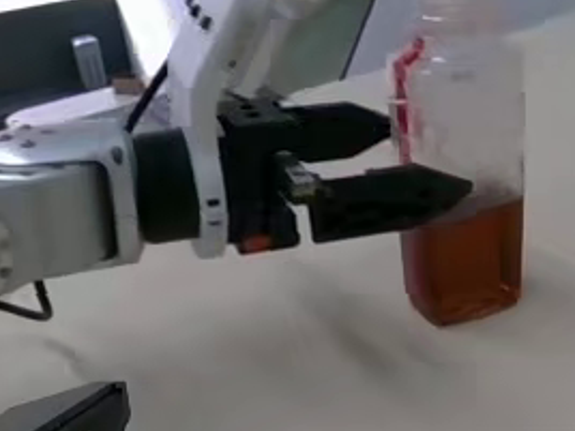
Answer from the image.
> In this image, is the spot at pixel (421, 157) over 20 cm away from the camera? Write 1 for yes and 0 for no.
1
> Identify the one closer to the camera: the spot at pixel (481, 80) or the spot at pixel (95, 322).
The spot at pixel (481, 80).
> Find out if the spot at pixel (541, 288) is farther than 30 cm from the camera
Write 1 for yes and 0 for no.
1
